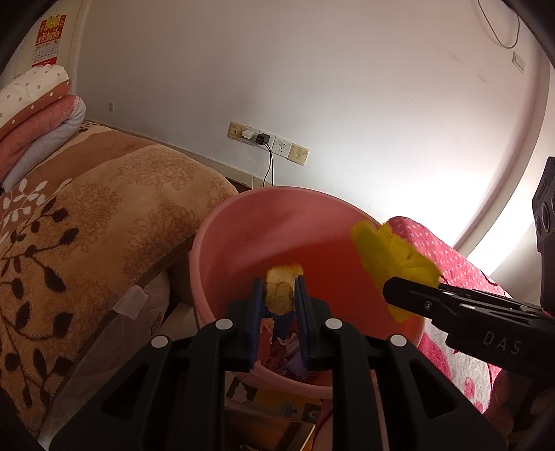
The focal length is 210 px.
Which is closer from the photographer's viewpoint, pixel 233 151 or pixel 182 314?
pixel 182 314

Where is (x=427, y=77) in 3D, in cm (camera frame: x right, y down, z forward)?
(60.5, -61.5, 53.8)

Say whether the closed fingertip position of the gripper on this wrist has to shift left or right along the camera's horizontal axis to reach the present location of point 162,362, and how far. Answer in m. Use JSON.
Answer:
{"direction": "left", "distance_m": 0.039}

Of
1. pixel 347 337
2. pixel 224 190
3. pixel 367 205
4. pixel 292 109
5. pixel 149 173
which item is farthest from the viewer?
pixel 367 205

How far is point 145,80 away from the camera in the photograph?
96.8cm

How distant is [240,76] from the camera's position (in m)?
0.828

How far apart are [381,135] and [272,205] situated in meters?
0.788

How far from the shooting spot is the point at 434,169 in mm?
749

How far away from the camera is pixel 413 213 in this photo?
35.77 inches

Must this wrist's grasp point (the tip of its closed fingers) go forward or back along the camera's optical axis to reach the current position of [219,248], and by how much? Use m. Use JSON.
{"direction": "forward", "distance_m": 0.074}

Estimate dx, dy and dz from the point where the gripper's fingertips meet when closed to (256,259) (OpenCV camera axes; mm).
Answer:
(-29, 6, 148)

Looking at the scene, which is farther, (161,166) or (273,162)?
(273,162)

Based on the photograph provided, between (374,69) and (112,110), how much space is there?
6.405ft

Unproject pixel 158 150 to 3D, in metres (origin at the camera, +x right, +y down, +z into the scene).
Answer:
(-0.168, -0.109, 0.249)

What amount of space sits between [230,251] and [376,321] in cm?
18.4

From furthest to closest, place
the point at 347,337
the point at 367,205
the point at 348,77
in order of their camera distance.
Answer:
the point at 367,205
the point at 348,77
the point at 347,337

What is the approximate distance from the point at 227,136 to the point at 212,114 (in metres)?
0.155

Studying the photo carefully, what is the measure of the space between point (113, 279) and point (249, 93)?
100.3cm

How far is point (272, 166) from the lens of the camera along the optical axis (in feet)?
3.471

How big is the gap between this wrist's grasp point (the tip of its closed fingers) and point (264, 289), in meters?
0.016

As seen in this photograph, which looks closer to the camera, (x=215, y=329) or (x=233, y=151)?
(x=215, y=329)

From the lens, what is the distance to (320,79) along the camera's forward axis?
2.403 ft

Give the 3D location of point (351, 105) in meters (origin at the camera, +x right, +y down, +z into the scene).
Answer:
(0.305, -0.514, 0.754)

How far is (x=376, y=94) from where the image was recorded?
0.683 m

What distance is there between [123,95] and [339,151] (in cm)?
165.6

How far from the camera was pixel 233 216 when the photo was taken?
212 mm

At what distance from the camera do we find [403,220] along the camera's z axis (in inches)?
12.08
